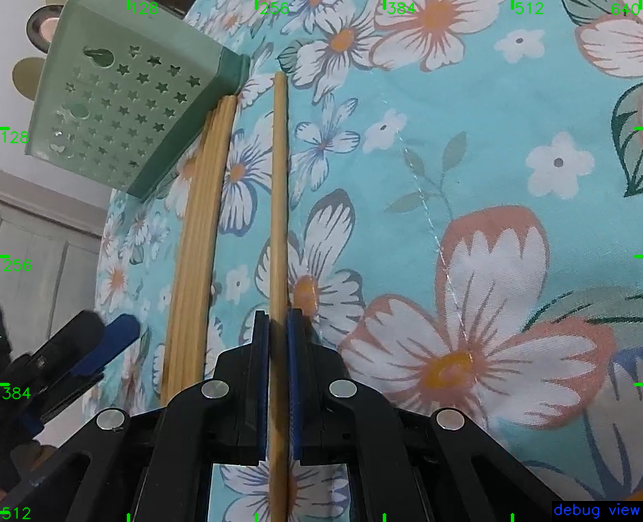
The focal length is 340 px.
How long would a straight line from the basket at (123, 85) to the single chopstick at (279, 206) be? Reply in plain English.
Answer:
Somewhere around 16.3 centimeters.
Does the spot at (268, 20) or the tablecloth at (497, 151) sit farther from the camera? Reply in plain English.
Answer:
The spot at (268, 20) sits farther back.
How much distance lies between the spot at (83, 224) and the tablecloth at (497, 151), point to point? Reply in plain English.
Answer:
181.5 centimeters
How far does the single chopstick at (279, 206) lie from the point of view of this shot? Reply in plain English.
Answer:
Its depth is about 13.6 centimeters.
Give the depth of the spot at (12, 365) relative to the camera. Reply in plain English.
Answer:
Estimated at 10.5 centimeters.
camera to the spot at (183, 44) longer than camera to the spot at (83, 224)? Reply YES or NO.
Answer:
NO
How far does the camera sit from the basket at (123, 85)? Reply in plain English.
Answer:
Close to 18.6 centimeters.
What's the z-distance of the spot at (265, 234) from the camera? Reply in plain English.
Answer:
The spot at (265, 234) sits about 14.2 centimeters away.
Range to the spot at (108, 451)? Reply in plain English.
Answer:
About 5.2 centimeters from the camera.
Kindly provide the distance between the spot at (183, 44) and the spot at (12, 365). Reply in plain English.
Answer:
Looks like 21.5 centimeters.
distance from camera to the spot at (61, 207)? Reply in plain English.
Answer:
The camera is 126.6 centimeters from the spot at (61, 207).
